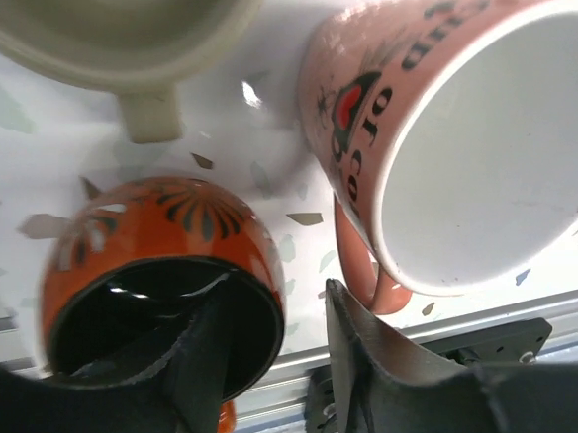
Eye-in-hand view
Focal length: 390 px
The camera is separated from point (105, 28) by 10.3 cm.
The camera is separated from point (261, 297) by 12.5 cm.
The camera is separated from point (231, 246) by 11.6 cm.
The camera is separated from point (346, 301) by 11.5 cm.
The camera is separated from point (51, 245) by 15.5 cm.
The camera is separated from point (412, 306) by 24.5 cm.
